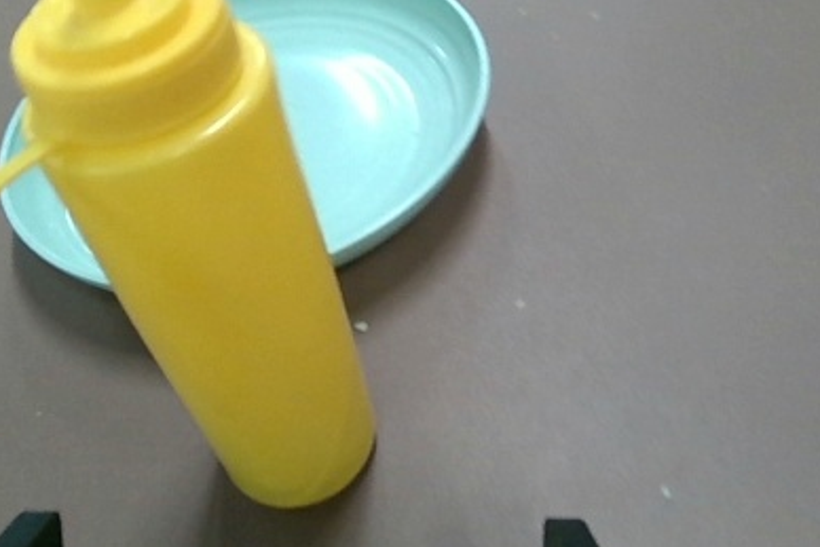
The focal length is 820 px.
Does moving the mustard bottle at (155, 123) to the image centre require increasing its x-coordinate?
Yes.
Say the mustard bottle at (155, 123) is blown leftward. Does it drift toward the edge or the middle of the image?
The edge.
